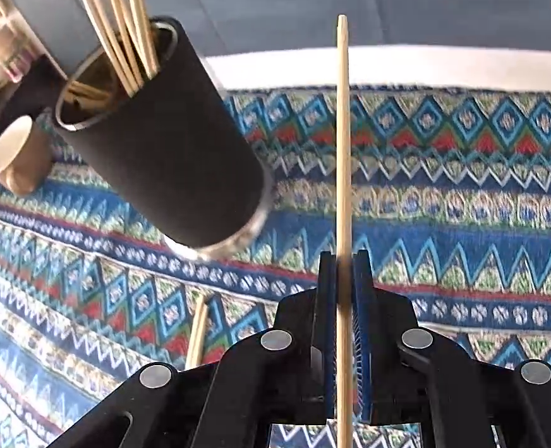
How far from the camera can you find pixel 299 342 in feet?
0.288

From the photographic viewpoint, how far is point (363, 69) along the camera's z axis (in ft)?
1.208

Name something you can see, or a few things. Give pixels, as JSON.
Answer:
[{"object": "wooden chopstick", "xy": [344, 139]}]

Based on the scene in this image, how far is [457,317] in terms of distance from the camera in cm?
23.3

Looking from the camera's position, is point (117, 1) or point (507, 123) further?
point (507, 123)

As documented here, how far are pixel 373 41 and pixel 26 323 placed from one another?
48.8 centimetres

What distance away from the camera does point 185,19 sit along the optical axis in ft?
1.343

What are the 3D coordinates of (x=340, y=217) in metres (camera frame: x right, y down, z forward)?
(0.022, -0.002, 0.128)

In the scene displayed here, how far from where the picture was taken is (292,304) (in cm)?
10.3

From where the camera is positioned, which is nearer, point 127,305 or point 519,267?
point 519,267

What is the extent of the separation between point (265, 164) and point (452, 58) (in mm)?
212

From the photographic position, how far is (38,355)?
13.29 inches

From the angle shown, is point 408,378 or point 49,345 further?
point 49,345

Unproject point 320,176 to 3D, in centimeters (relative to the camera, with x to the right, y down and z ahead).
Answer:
(3.7, -4.0, 32.2)

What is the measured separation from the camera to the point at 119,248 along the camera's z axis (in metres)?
0.362

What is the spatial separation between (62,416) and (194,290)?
191 mm

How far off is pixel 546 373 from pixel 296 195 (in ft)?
0.876

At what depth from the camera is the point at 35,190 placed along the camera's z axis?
0.469 m
